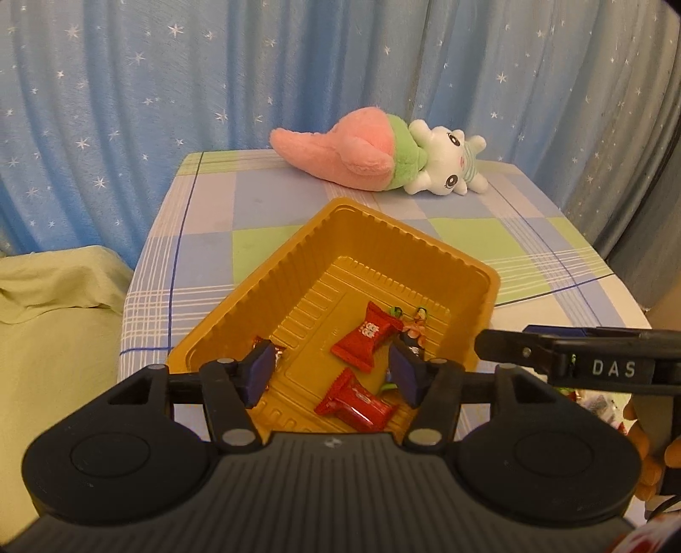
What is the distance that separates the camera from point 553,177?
2.731 ft

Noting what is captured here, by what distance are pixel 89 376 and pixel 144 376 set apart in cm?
72.5

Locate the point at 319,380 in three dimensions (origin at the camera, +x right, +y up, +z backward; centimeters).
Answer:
(-1.2, -10.3, -28.6)

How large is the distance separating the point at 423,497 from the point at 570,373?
124 mm

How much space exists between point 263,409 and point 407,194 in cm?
41.1

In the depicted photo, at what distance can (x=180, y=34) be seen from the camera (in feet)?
1.386

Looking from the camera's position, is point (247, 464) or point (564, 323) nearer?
point (247, 464)

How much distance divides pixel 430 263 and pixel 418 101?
0.462 meters

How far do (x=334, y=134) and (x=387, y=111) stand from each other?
8.04 inches

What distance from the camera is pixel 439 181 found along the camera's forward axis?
0.496 m

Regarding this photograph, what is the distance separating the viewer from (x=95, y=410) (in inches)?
2.24

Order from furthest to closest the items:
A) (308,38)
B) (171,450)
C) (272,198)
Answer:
(308,38)
(272,198)
(171,450)

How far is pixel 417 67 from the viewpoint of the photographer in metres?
0.551

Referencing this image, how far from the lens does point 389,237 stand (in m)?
0.357

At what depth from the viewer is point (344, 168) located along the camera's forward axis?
46.1cm

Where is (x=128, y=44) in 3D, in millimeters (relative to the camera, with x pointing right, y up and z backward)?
(-397, 440, -401)

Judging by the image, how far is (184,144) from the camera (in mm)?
600

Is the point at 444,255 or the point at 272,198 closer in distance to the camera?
the point at 444,255

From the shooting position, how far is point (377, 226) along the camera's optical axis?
1.174ft

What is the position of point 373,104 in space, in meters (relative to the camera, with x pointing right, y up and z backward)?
(0.082, 0.334, -0.578)

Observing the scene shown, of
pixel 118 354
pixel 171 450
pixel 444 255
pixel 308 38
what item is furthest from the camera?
pixel 118 354

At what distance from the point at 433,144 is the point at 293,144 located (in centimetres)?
22.9
